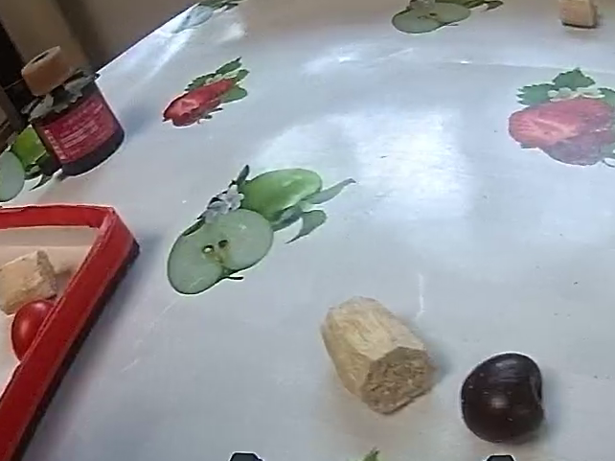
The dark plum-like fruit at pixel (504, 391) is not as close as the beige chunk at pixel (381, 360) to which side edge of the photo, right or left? Left
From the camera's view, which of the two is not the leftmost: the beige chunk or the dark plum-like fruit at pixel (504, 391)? The dark plum-like fruit
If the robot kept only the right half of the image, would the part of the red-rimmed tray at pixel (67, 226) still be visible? No
